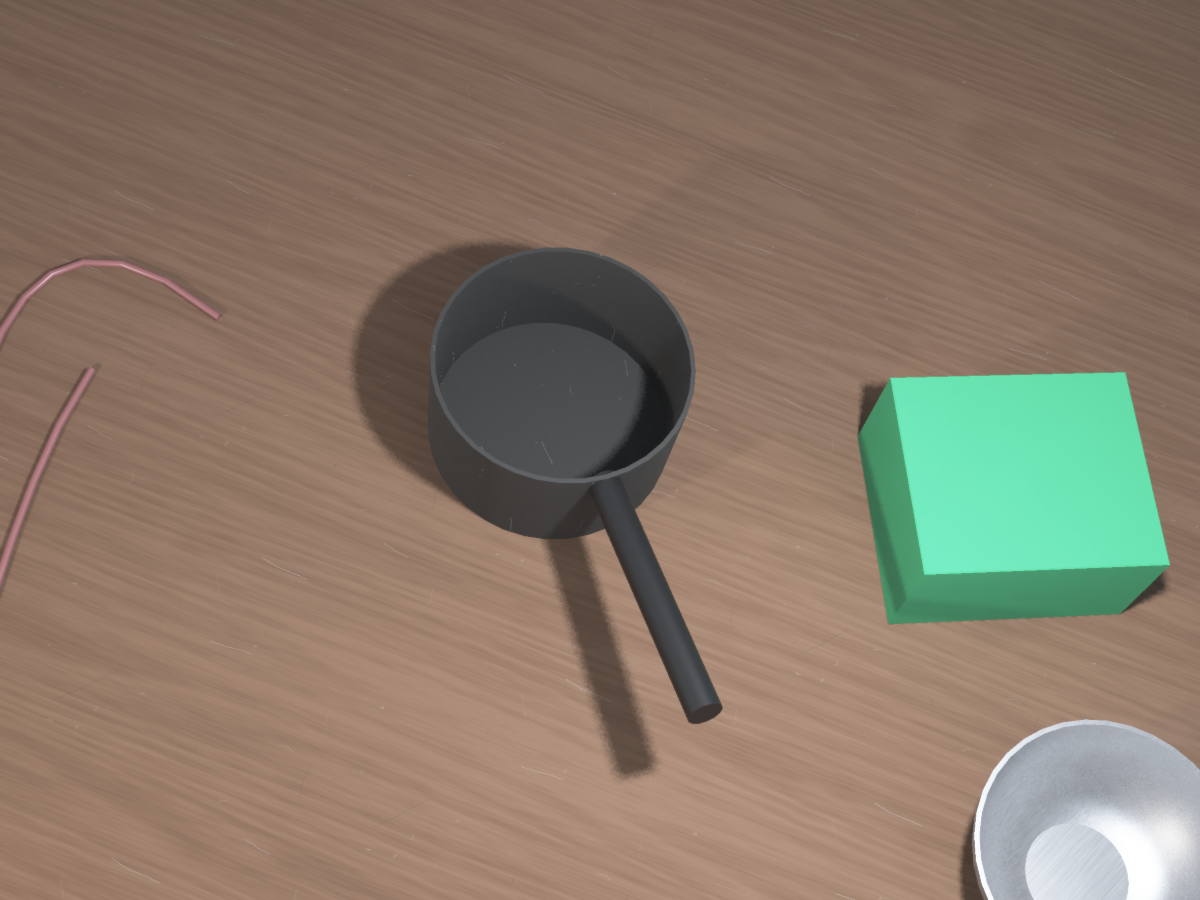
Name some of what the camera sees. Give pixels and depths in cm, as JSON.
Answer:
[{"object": "box", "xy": [1009, 497], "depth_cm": 122.5}]

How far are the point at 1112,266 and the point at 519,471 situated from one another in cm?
51.2

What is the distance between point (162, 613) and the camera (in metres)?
1.217

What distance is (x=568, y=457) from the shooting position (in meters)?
1.295

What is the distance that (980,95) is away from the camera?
1.476 meters

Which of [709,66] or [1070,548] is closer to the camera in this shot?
[1070,548]

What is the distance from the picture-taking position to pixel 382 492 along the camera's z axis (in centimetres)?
127.2

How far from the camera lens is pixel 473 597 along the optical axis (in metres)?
1.248

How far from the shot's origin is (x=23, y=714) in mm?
1179

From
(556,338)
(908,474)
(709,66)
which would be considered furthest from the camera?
(709,66)

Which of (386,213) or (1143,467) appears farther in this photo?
(386,213)

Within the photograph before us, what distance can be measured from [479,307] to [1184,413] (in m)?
0.511

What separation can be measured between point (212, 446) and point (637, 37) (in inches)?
18.18

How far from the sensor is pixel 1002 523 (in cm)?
121.7

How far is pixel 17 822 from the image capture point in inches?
45.28

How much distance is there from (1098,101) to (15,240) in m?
0.814

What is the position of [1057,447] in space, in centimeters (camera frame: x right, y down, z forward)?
(29.6, -0.2, 124.6)

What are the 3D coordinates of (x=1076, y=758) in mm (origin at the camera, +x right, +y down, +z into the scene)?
(302, 196, 1219)
